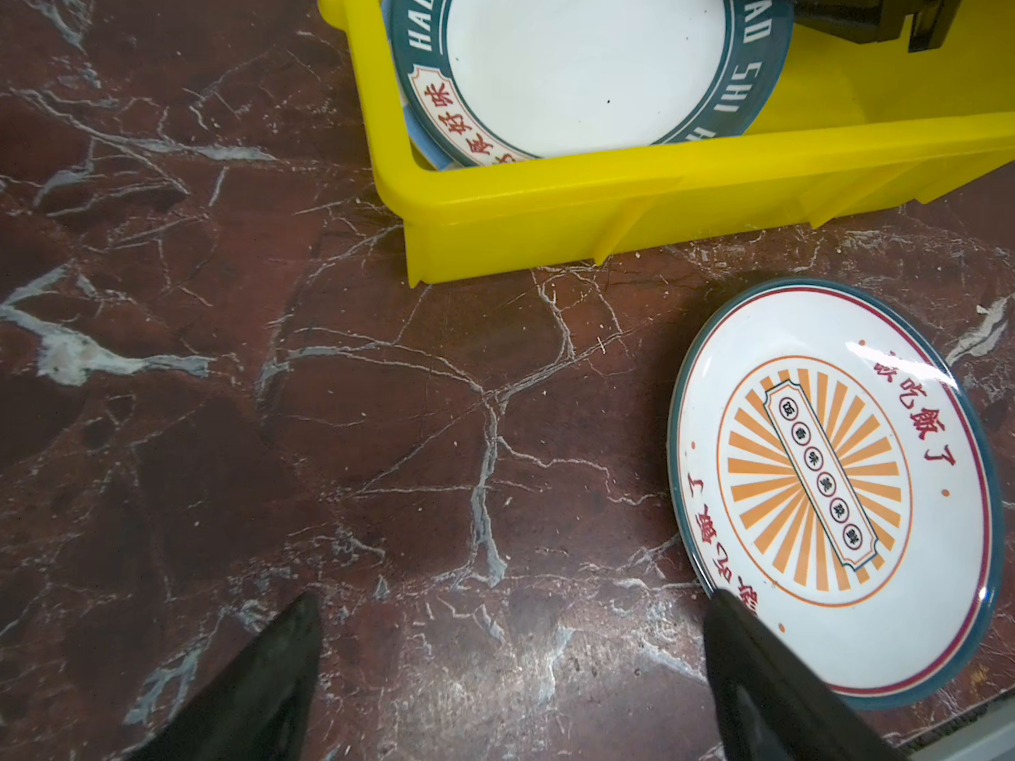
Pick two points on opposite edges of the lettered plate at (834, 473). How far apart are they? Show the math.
Physical size: about 19.8 cm
Opposite edges: (686, 359), (993, 603)
Size in pixels = sqrt((993 - 686)^2 + (603 - 359)^2) = 392 px
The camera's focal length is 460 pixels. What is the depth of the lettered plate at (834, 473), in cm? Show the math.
Distance = focal length * physical size / size in pixels = 460 * 19.8 / 392 = 23.2 cm
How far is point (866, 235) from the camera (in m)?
0.312
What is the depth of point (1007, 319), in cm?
32.2
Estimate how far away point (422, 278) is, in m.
0.228
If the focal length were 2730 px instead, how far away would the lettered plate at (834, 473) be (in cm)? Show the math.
Distance = focal length * physical size / size in pixels = 2730 * 19.8 / 392 = 137.9 cm
